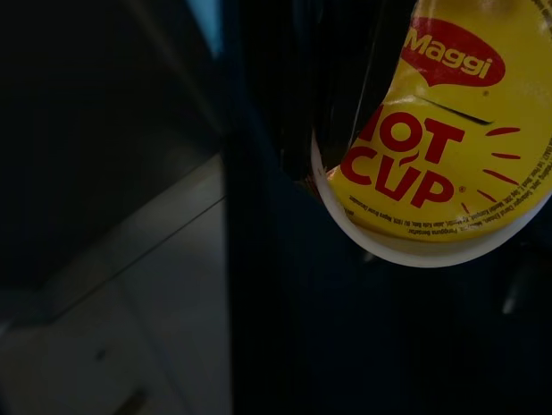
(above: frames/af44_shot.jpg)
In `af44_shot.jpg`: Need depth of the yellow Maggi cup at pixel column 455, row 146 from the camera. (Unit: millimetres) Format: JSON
{"answer_mm": 112}
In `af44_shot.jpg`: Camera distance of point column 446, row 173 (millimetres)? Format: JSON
{"answer_mm": 113}
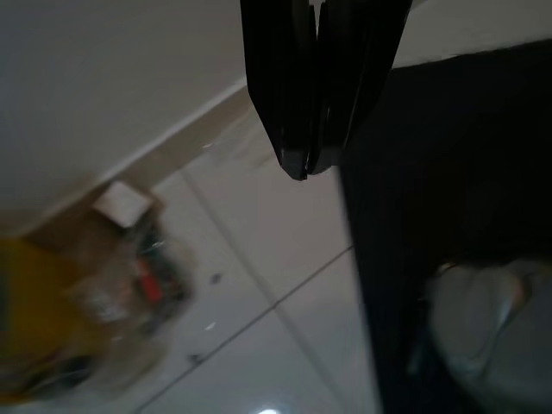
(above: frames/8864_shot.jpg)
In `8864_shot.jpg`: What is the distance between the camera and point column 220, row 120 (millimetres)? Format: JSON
{"answer_mm": 717}
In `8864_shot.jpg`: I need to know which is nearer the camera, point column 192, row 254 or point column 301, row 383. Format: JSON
{"answer": "point column 301, row 383"}
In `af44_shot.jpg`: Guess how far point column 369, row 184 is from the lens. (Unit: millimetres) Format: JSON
{"answer_mm": 116}
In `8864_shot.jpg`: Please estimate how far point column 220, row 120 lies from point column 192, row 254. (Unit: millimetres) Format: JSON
{"answer_mm": 287}
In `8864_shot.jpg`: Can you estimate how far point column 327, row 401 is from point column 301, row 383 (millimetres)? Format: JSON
{"answer_mm": 48}
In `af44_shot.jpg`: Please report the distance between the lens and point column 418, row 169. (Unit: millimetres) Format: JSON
{"answer_mm": 114}
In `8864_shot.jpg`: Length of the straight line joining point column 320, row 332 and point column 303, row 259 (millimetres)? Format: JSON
{"answer_mm": 135}
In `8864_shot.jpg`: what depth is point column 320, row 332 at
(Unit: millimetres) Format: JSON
{"answer_mm": 581}
